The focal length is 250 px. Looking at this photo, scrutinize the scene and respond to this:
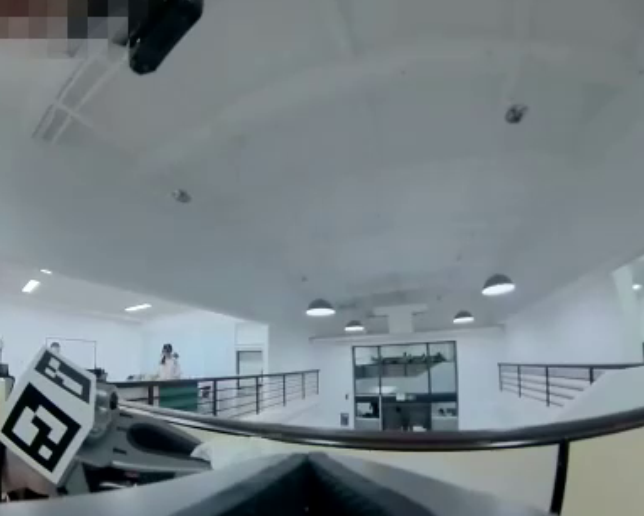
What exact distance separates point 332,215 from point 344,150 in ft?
4.16

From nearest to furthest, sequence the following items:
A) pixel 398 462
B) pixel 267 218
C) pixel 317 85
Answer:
pixel 398 462 → pixel 317 85 → pixel 267 218

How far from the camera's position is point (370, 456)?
0.59 m

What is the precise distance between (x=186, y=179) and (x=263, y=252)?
2196 millimetres

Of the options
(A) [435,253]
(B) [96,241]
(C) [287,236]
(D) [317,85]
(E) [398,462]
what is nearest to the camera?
(E) [398,462]

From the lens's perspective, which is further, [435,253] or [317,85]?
[435,253]

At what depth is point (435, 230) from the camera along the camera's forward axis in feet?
14.89

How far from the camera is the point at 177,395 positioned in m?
3.05

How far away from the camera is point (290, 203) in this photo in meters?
3.89

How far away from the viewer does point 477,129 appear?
8.767ft

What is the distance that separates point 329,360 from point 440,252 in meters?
4.30

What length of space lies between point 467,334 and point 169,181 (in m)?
7.94

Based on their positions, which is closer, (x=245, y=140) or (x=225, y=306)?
(x=245, y=140)

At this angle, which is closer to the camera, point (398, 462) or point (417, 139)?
point (398, 462)

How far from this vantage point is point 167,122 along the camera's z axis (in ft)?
7.94

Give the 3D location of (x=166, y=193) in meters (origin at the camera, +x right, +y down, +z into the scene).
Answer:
(-2.197, -1.018, 3.371)

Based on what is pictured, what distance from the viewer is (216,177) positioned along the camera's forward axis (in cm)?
325.4

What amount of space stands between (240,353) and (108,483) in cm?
641.9

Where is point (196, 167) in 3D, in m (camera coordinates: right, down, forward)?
(-1.547, -1.192, 3.051)

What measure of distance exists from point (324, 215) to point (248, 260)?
73.24 inches

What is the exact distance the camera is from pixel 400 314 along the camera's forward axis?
257.14 inches

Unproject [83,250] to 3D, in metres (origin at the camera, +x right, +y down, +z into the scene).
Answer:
(-2.861, -0.257, 2.436)

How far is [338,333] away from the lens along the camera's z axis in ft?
24.08
